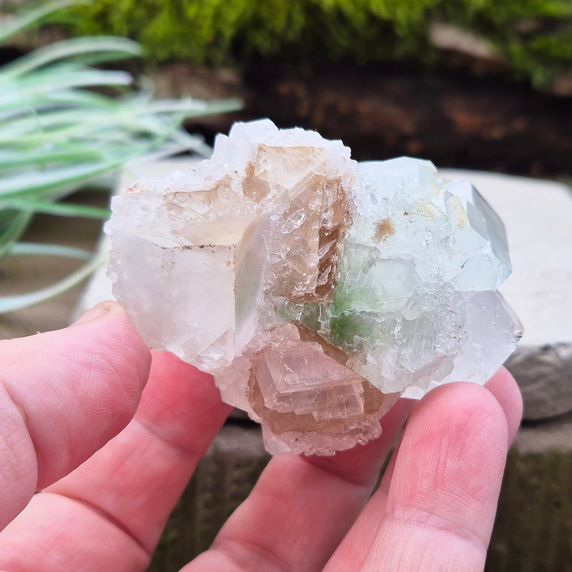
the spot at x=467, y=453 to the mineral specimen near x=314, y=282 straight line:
1.4 inches
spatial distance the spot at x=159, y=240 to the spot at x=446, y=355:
2.1 inches
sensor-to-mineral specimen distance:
5.8 inches
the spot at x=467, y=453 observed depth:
5.7 inches
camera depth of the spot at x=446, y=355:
6.1 inches
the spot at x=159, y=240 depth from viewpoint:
5.9 inches
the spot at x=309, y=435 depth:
6.3 inches
